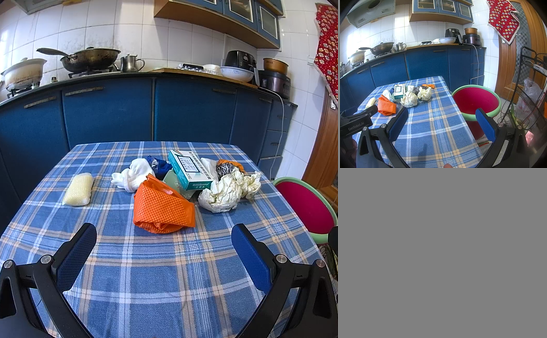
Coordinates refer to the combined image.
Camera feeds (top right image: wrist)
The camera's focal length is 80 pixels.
Relative to the camera, the red bin at pixel 476,100 sits at a depth of 44.6cm.
The spot at pixel 460,90 appears at a camera distance of 42.8cm.
The vector from the spot at pixel 460,90 to the spot at pixel 395,68 has a length of 61.6cm.
Comparing the spot at pixel 395,68 with the spot at pixel 392,112, the nearer to the camera is the spot at pixel 392,112.
The camera sees the spot at pixel 376,67 at a depth of 53.9cm.
